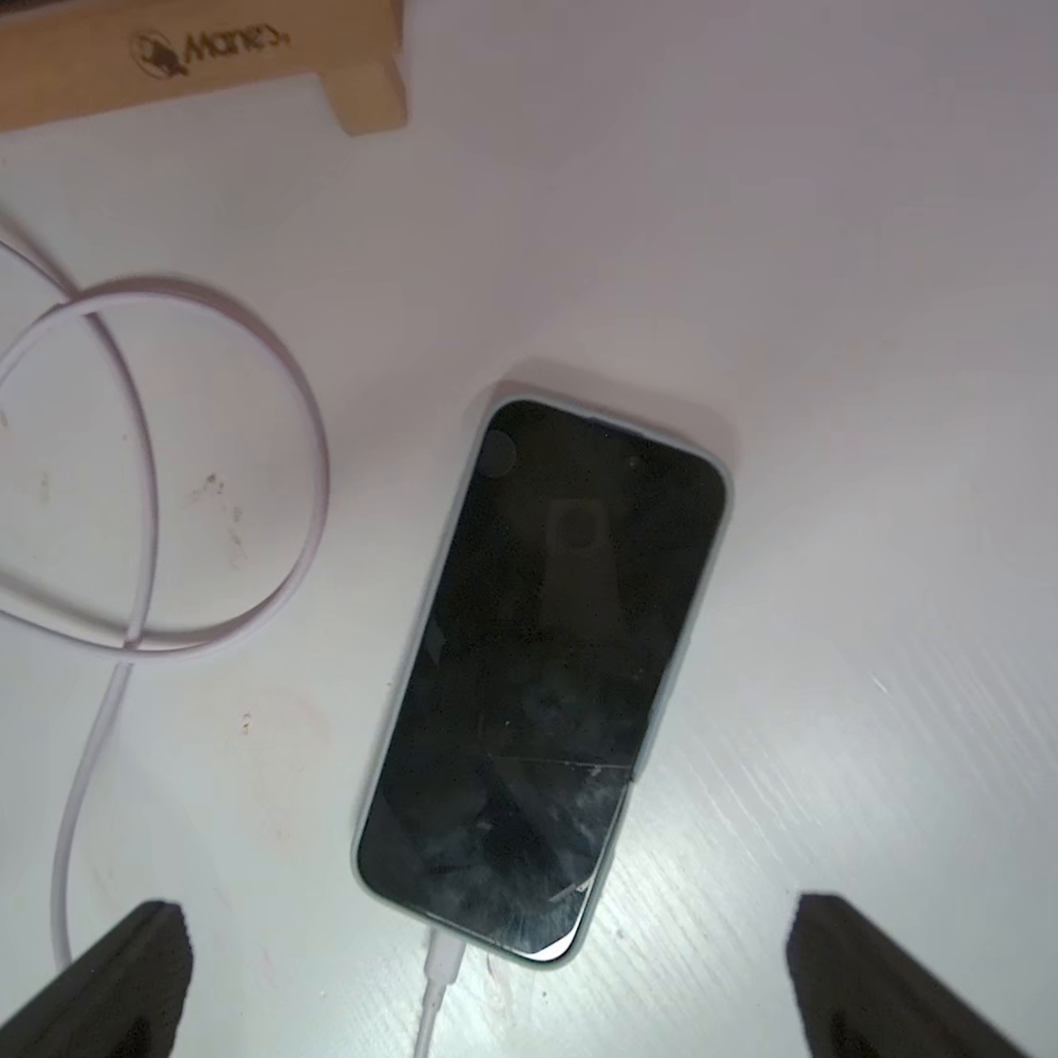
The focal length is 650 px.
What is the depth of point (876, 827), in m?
0.188
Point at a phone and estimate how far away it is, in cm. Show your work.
Location: (591, 504)
Opposite edges: (453, 929), (620, 423)
Size in pixels = √((620 − 453)² + (929 − 423)²) = 533 px
Actual size ≈ 14.8 cm
Depth = focal length × actual size / size in pixels = 650 × 14.8 / 533 = 18.0 cm
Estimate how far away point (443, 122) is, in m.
0.196
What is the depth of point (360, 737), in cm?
20.8
